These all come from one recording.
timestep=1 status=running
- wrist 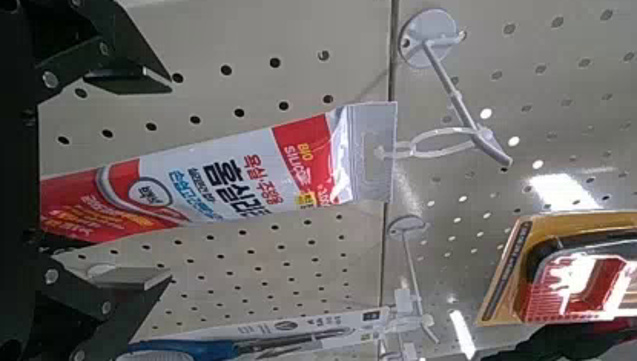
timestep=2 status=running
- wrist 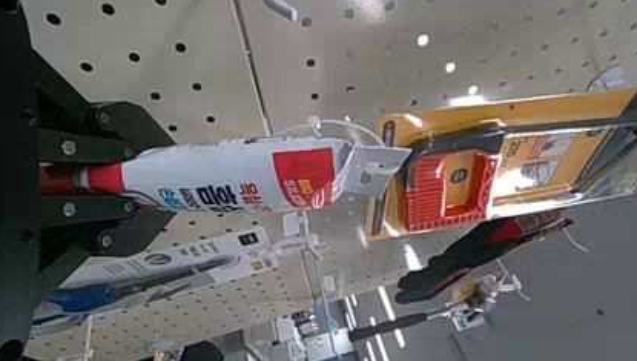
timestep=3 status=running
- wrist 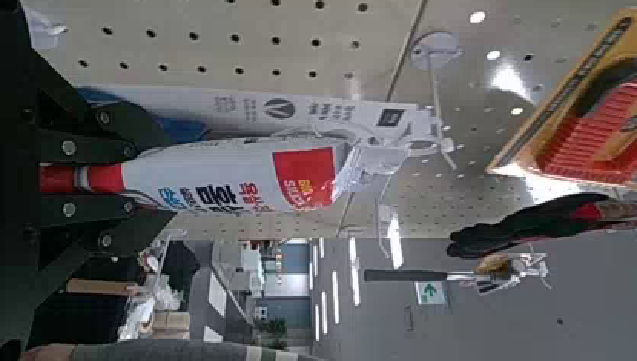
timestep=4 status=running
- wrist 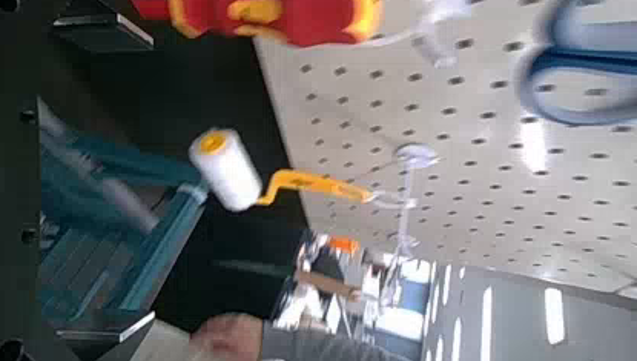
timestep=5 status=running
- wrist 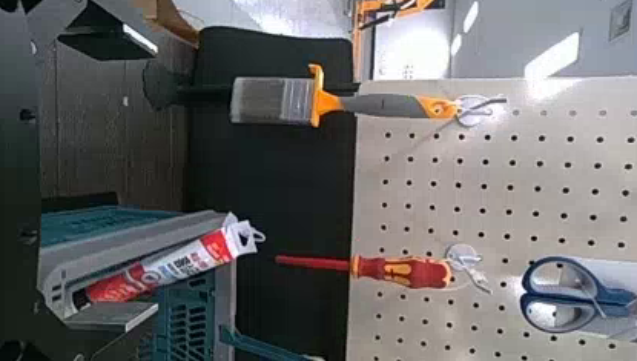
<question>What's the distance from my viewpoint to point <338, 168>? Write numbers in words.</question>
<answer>forty-five centimetres</answer>
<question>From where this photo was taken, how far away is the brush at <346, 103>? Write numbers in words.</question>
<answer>thirty-four centimetres</answer>
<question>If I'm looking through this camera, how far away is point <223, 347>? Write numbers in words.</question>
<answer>thirty-five centimetres</answer>
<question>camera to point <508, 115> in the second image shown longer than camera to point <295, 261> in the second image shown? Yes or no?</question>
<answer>no</answer>
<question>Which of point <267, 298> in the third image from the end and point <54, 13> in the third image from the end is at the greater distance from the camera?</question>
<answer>point <267, 298> in the third image from the end</answer>
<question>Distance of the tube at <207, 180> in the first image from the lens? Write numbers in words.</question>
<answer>twelve centimetres</answer>
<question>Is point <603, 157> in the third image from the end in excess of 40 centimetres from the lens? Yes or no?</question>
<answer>no</answer>
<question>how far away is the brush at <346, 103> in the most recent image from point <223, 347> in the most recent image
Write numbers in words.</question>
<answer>twenty-nine centimetres</answer>
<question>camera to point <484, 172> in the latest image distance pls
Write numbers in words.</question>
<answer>thirty-nine centimetres</answer>
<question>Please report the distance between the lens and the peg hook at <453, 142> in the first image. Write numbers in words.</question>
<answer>twenty-five centimetres</answer>
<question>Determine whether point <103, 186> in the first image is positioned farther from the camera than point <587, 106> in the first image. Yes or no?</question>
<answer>no</answer>
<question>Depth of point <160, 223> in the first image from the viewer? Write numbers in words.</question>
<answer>fourteen centimetres</answer>
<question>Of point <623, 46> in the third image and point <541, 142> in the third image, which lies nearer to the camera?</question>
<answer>point <623, 46> in the third image</answer>
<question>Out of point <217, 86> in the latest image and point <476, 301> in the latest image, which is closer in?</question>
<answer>point <476, 301> in the latest image</answer>
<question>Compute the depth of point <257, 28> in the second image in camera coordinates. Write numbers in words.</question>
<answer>twenty-one centimetres</answer>
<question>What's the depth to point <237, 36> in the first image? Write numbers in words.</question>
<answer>eighteen centimetres</answer>
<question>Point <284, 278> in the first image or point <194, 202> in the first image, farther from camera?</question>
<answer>point <284, 278> in the first image</answer>
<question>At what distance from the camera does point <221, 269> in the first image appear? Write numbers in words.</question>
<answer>thirty-three centimetres</answer>
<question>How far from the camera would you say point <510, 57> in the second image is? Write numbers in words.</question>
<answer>twenty-nine centimetres</answer>
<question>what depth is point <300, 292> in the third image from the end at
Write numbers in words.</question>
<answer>five hundred fifty-six centimetres</answer>
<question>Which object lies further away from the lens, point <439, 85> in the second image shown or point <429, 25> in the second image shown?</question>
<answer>point <439, 85> in the second image shown</answer>
